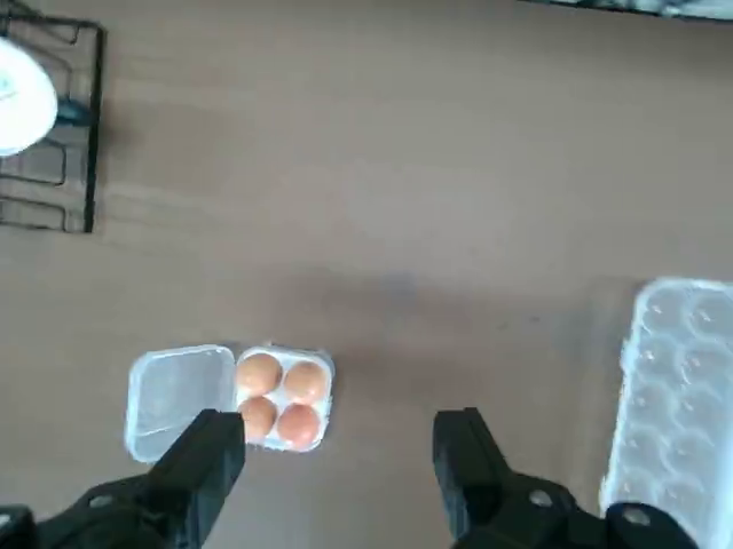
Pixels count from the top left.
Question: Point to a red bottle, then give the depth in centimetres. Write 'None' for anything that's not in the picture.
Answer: None

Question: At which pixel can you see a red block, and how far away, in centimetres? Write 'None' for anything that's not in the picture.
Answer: None

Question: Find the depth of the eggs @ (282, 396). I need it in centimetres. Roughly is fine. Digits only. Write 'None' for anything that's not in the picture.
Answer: 47

